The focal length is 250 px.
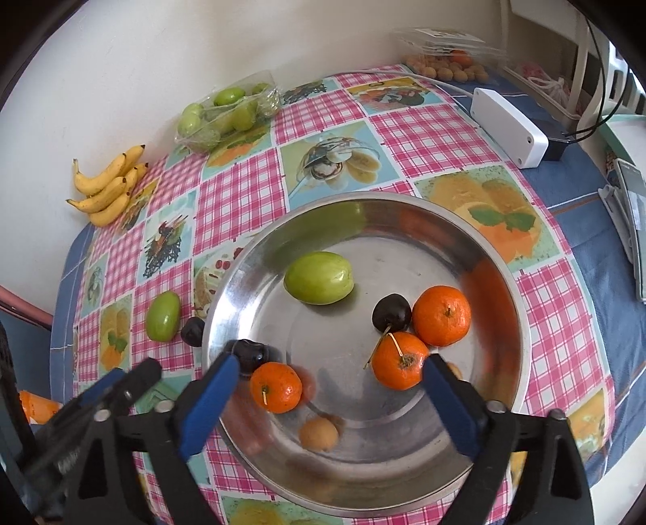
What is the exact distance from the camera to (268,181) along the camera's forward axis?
0.874ft

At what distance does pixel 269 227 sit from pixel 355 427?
0.557 ft

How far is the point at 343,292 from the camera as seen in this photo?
0.173 meters

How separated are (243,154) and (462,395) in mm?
359

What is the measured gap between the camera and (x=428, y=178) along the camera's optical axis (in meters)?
0.213

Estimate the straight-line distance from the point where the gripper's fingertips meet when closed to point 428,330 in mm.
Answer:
64

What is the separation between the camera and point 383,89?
28.9 cm

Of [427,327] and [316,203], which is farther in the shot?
[316,203]

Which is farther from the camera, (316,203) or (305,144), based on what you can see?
(305,144)

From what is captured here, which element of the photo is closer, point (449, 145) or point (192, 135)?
point (449, 145)

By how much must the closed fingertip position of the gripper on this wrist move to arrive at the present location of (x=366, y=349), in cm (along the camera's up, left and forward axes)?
(-1.1, -2.7, 4.8)

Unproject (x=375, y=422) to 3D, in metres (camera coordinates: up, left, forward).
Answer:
(-0.098, -0.034, 0.156)

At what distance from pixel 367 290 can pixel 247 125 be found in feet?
1.061

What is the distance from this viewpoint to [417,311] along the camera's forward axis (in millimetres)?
151

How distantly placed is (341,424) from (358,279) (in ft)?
0.372

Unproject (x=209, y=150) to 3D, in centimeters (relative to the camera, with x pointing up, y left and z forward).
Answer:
(22.4, 19.8, 33.8)

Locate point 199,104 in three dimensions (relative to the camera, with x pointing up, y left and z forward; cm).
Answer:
(31.7, 22.6, 30.8)

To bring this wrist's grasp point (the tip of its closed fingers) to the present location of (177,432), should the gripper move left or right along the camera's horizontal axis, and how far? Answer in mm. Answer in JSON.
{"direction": "left", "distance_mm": 48}

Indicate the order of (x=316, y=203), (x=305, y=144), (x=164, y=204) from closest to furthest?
(x=316, y=203)
(x=305, y=144)
(x=164, y=204)

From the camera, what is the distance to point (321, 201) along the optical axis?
19.3cm

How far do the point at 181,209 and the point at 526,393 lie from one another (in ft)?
1.444

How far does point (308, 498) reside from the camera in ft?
0.387

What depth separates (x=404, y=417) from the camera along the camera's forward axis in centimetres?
15.2

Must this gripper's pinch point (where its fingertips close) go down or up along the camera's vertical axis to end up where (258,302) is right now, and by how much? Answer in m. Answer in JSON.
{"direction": "up", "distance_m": 0.021}

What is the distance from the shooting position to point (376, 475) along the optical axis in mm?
134

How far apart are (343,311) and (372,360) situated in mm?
50

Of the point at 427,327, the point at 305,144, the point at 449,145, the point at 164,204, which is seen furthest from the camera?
the point at 164,204
